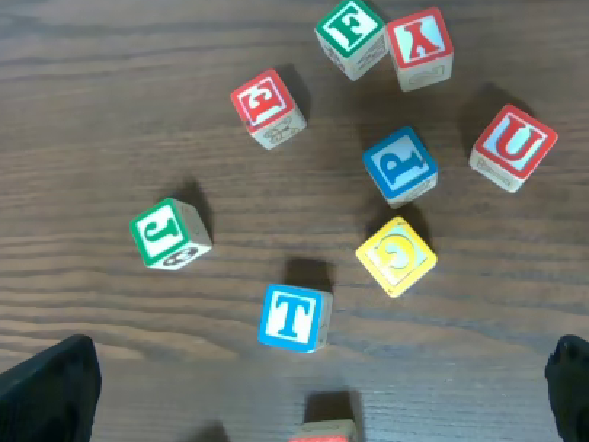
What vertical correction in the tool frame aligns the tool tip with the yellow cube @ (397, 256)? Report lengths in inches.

Down: 2.2 inches.

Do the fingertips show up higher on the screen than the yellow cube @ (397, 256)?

No.

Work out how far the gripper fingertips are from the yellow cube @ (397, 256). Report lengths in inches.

About 5.7 inches.

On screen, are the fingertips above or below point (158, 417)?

Above.

